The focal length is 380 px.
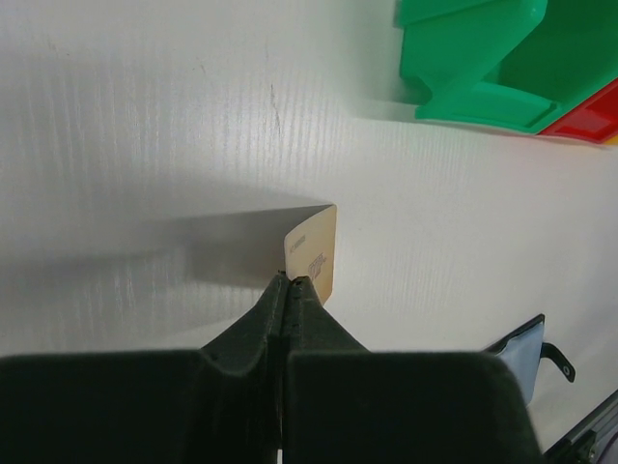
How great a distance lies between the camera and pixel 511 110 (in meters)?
0.22

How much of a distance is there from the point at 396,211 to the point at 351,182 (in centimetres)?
4.5

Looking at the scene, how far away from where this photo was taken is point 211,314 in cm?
18.4

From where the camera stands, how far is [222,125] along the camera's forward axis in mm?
166

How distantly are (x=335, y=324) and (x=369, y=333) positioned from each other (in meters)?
0.17

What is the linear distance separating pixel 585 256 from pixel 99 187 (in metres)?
0.52

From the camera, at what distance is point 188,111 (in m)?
0.16

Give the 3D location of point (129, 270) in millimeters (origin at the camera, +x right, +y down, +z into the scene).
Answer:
(-76, 14, 157)

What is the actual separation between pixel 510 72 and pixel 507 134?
2.10 inches

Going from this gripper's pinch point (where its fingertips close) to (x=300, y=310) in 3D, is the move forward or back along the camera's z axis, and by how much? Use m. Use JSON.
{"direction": "back", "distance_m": 0.047}

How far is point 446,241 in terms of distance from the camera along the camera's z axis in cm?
28.3

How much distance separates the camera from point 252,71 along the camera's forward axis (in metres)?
0.17

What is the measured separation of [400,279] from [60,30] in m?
0.22

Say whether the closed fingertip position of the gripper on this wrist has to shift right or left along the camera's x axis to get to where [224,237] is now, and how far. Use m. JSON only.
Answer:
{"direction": "left", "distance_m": 0.035}

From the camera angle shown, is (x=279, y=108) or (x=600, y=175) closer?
(x=279, y=108)

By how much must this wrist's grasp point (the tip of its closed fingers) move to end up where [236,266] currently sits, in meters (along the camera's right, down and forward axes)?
(-0.031, -0.004, 0.036)

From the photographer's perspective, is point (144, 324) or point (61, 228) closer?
point (61, 228)

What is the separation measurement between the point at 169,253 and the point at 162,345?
0.143 ft

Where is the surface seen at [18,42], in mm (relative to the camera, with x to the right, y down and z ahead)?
(-95, -63, 122)

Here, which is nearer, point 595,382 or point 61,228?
point 61,228

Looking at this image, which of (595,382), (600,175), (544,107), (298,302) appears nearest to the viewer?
(298,302)

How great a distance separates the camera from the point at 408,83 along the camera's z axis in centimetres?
22.4

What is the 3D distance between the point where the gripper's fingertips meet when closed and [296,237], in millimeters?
29

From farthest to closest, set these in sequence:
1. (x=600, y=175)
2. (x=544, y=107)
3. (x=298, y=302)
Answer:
(x=600, y=175) > (x=544, y=107) > (x=298, y=302)

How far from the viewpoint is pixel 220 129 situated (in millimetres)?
166

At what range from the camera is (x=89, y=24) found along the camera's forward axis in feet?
0.43

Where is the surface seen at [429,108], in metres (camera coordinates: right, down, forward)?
(0.061, -0.066, 0.195)
